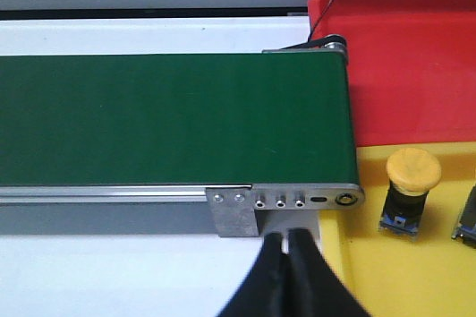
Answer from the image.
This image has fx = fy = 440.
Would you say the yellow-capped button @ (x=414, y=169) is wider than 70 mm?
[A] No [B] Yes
A

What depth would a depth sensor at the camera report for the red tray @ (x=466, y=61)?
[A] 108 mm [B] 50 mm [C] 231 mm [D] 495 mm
D

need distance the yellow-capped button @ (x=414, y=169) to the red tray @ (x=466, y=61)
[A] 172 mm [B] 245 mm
B

